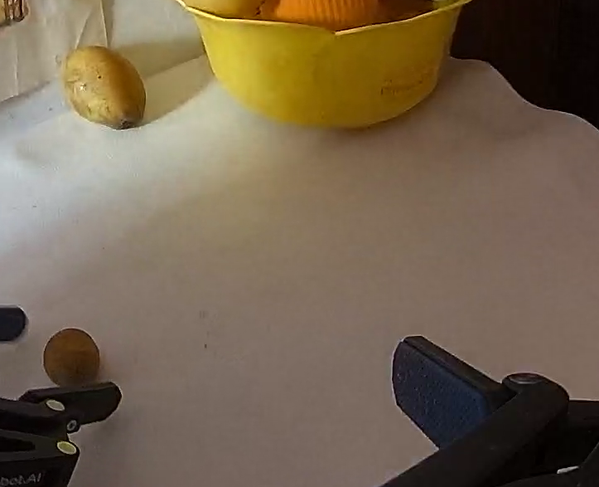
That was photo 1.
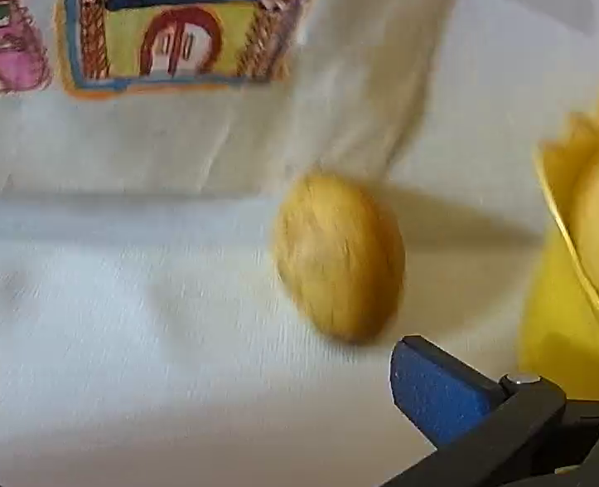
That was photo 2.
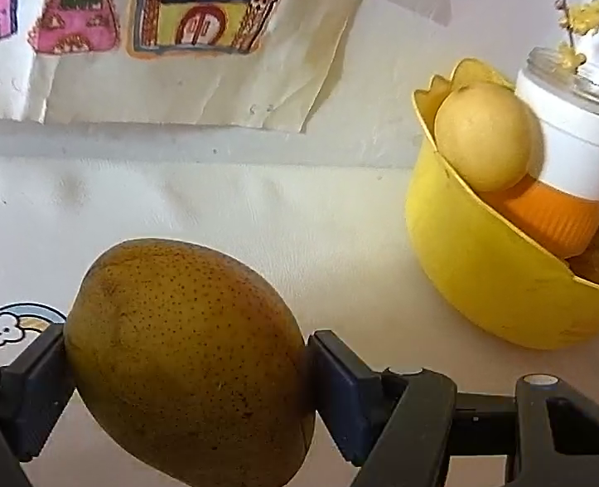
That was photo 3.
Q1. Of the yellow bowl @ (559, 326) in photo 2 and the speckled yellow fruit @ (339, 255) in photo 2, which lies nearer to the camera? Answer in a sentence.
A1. It's the yellow bowl.

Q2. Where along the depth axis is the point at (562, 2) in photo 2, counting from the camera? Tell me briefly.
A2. 23.1 cm.

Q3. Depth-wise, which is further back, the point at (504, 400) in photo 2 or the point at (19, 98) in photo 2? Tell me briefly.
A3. The point at (19, 98) in photo 2, by depth.

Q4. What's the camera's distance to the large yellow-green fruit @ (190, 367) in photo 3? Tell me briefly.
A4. Approximately 11.2 cm.

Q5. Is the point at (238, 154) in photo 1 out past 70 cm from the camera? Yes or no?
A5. No

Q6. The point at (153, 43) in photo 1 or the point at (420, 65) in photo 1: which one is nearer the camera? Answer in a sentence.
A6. The point at (420, 65) in photo 1 is the nearer one.

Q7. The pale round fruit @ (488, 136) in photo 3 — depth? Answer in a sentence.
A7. That's 30.8 cm.

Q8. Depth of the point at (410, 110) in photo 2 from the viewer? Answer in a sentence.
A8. The depth is 25.7 cm.

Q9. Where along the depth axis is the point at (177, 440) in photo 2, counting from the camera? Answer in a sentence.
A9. It's about 21.5 cm away.

